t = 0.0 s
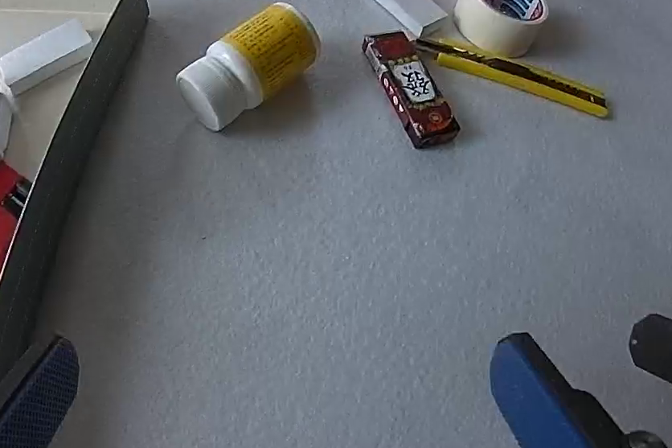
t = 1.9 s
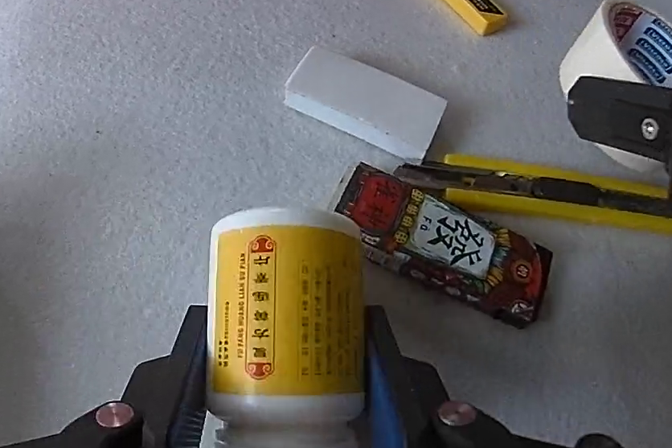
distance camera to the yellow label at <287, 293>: 3.7 inches
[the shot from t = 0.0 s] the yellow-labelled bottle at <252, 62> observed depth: 8.1 inches
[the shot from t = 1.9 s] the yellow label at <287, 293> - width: 1.2 inches
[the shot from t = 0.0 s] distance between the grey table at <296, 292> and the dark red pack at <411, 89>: 4.4 inches
